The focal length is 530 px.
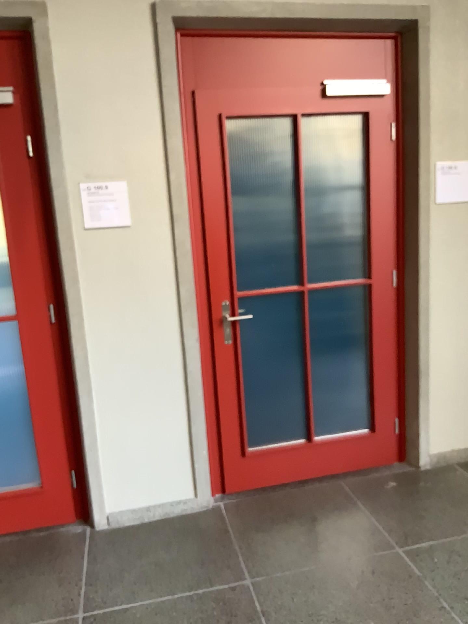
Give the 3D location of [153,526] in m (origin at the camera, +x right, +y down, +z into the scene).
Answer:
(-0.41, 1.09, 2.64)

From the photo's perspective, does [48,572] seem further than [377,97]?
No

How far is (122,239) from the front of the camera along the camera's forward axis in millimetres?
2500

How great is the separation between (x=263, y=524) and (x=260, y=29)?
240 centimetres

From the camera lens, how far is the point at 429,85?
2717 millimetres

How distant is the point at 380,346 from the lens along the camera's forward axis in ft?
9.70

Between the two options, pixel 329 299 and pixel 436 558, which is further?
pixel 329 299

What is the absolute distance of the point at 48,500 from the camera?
2691 mm

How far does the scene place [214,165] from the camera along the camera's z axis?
8.51 feet

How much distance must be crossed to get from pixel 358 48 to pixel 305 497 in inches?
92.5

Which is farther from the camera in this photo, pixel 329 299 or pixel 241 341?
pixel 329 299

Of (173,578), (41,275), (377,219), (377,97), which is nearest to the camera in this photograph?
(173,578)

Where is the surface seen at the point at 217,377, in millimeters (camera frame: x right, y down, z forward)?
(-96, 359, 2791)

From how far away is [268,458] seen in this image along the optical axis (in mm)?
2939

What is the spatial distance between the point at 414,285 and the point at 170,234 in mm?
1395

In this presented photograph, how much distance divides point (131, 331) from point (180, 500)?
94 centimetres

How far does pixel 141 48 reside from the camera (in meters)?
2.38

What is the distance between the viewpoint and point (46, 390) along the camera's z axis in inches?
103

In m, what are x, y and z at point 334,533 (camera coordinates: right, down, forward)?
(0.47, 1.05, 2.48)

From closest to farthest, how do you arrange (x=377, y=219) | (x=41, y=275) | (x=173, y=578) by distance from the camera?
1. (x=173, y=578)
2. (x=41, y=275)
3. (x=377, y=219)

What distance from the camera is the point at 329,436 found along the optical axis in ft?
9.93

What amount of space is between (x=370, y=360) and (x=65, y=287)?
169 centimetres

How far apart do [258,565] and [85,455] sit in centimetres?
99
